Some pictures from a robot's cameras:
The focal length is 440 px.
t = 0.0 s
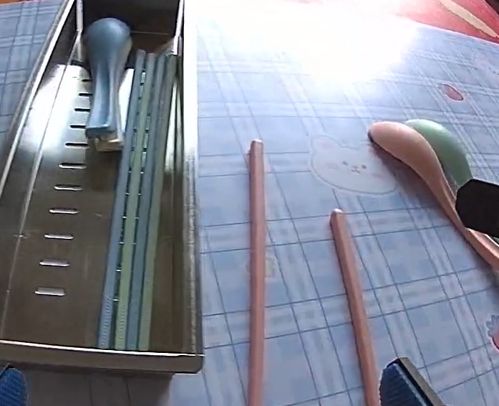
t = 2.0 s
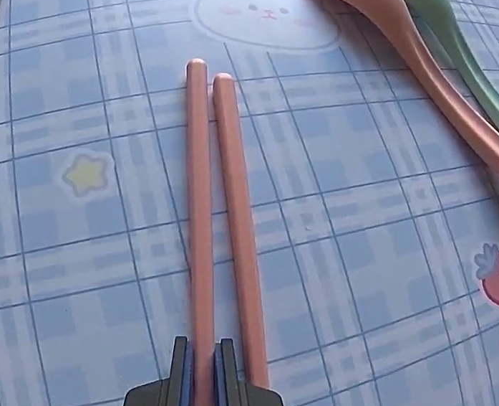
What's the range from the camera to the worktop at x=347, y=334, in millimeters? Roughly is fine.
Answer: About 139 mm from the camera.
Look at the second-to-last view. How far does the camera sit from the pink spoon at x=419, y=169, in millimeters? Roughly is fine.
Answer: The depth is 293 mm.
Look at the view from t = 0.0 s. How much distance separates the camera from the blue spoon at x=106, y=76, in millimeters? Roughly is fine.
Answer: It's roughly 271 mm from the lens.
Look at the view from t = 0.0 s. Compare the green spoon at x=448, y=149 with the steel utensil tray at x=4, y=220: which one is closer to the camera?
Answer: The steel utensil tray, it seems.
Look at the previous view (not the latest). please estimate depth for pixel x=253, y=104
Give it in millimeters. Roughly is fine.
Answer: Looks like 309 mm.
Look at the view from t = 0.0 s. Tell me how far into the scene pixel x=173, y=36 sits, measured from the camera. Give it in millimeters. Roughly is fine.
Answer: 341 mm, roughly.
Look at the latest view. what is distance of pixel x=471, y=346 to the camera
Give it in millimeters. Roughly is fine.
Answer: The depth is 148 mm.
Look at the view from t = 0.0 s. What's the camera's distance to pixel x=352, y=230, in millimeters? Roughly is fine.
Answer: It's about 260 mm away.
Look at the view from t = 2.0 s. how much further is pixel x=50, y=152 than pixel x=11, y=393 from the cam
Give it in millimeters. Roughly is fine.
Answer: 30 mm.
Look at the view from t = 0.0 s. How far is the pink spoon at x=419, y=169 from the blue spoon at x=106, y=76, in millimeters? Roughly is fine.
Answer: Close to 221 mm.
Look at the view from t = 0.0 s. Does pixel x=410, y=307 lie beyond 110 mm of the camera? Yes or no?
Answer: Yes.
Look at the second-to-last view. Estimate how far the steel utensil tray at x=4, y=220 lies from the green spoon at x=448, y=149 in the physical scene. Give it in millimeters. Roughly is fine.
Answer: I get 298 mm.
